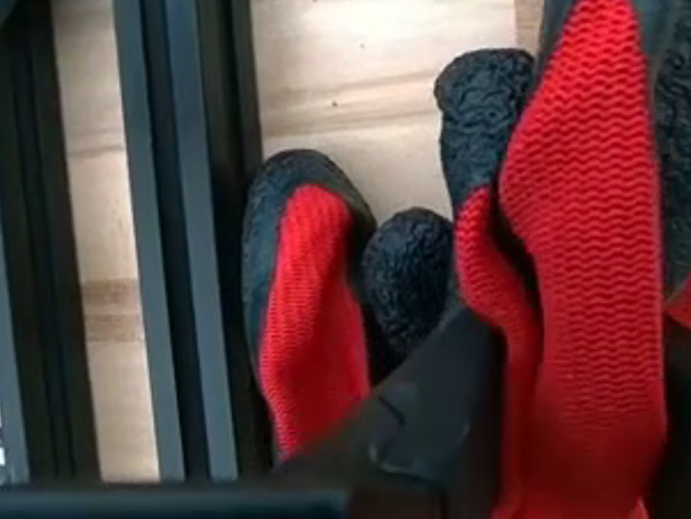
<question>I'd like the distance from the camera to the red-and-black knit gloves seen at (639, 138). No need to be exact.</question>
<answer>7 cm</answer>
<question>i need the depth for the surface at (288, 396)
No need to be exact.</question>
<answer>12 cm</answer>
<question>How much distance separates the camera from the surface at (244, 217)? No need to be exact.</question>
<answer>16 cm</answer>
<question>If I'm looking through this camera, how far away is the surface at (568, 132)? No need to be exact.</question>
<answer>7 cm</answer>
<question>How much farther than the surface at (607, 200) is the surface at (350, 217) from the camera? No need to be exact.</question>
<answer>6 cm</answer>
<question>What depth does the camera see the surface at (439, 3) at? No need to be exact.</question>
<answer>15 cm</answer>
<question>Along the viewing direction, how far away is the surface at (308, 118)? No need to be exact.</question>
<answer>17 cm</answer>
